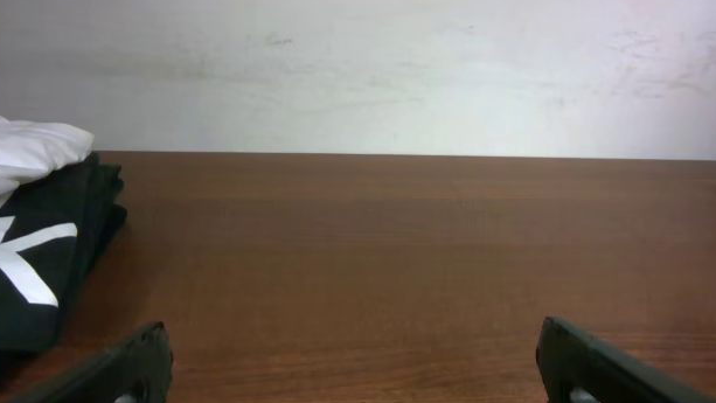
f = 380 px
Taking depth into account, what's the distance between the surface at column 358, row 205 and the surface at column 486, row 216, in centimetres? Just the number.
16.3
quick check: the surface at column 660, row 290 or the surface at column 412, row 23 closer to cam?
surface at column 660, row 290
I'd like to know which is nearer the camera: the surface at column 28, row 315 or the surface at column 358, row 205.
surface at column 28, row 315
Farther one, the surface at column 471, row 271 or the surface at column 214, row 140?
surface at column 214, row 140
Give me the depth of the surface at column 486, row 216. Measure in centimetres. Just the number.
47.9
